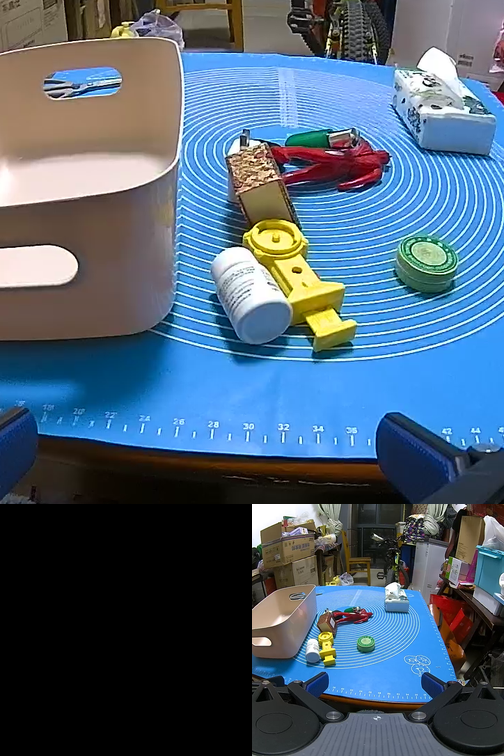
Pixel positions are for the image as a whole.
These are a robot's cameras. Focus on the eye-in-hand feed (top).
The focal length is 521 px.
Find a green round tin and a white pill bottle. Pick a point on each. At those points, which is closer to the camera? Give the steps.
Green round tin: pixel (425, 262), depth ≈ 36.2 cm
White pill bottle: pixel (252, 294), depth ≈ 31.4 cm
Comparison: 31.4 < 36.2
Closer to the camera: white pill bottle
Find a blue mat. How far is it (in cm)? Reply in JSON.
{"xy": [487, 226], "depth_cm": 43.1}
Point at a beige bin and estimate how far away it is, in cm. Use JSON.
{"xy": [42, 205], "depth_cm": 24.3}
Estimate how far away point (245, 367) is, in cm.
31.8
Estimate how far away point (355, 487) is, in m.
0.273
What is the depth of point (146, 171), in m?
0.493
